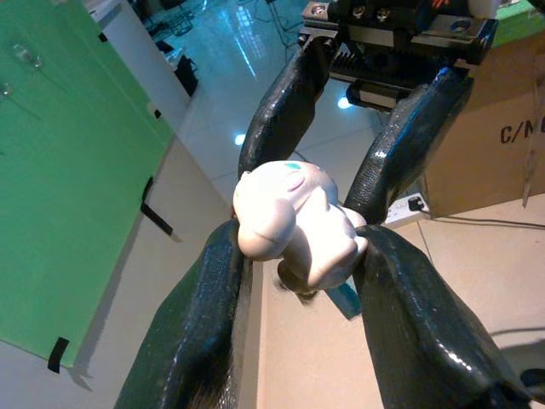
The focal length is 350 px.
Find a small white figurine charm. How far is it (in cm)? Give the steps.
Pixel: (292, 219)
Edge pixels: (241, 180), (353, 265)
Apparent size = √((353 - 241)² + (265 - 180)²) = 141 px
True size ≈ 3.6 cm
Distance = focal length · true size / apparent size = 350 · 3.6 / 141 = 8.9 cm
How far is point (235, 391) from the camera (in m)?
0.07
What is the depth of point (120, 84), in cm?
71.1
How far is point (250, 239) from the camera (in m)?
0.08
